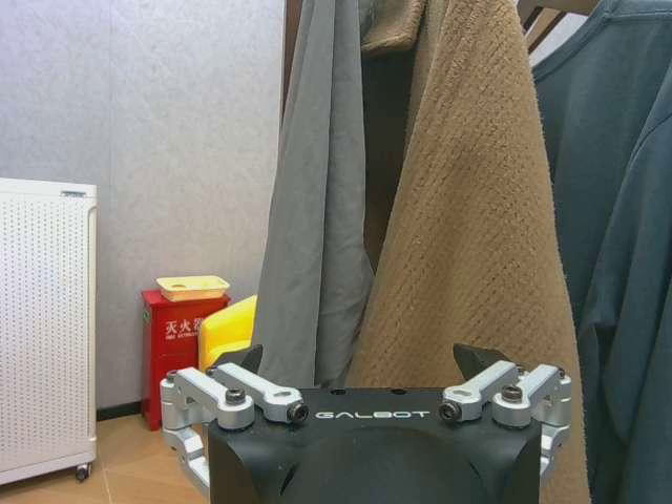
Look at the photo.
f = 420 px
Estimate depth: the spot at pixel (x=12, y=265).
Estimated at 121.8 cm.
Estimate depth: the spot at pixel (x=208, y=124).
Estimated at 195.2 cm.
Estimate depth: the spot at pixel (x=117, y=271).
Estimated at 181.2 cm.
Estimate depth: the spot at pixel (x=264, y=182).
Estimated at 216.1 cm.
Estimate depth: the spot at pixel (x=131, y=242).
Estimated at 183.4 cm.
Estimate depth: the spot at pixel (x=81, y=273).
Estimated at 133.4 cm.
